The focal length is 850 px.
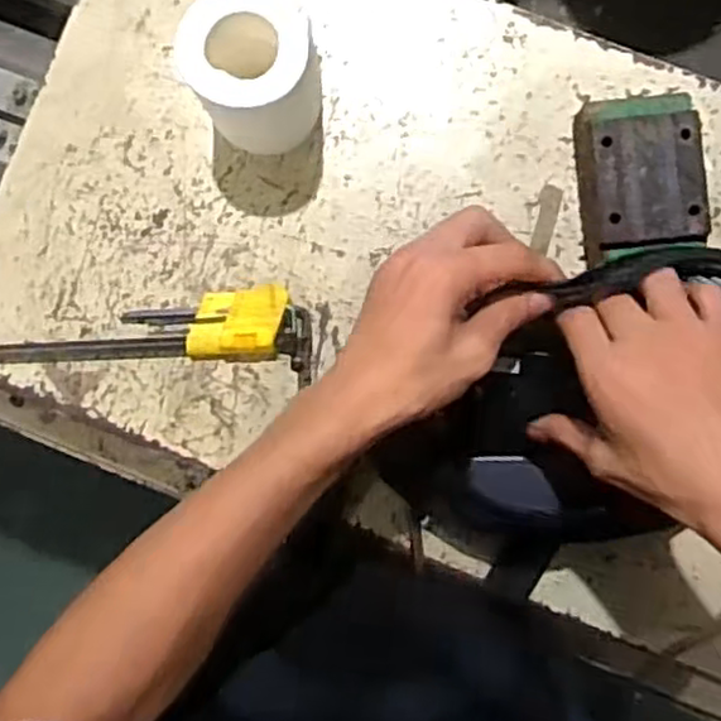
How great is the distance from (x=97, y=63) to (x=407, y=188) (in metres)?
0.24

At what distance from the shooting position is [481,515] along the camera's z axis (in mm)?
540

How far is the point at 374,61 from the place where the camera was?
594mm

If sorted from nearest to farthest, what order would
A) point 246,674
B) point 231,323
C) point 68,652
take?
point 68,652 → point 246,674 → point 231,323

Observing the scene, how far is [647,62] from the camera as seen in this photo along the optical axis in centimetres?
58.9

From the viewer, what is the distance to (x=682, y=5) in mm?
1405

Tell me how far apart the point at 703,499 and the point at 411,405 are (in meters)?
0.14

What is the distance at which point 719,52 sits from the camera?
1449 mm

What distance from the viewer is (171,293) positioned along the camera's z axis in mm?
596

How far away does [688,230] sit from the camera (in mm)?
539

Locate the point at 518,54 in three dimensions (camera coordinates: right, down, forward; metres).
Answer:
(0.110, -0.214, 0.589)

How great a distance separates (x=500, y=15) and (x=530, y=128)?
82 mm

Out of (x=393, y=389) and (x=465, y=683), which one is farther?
(x=465, y=683)

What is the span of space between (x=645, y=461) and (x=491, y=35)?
33.5cm

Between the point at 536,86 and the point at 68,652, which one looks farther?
the point at 536,86

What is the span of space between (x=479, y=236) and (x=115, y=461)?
38.3cm

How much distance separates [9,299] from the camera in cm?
59.8

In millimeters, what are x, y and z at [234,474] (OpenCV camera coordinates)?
(-58, 52, 390)

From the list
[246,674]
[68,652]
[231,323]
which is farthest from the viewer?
[231,323]

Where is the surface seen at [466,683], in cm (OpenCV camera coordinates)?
(5.9, 18.1, 48.0)

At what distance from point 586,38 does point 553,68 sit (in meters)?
0.03

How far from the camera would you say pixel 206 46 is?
1.641 ft
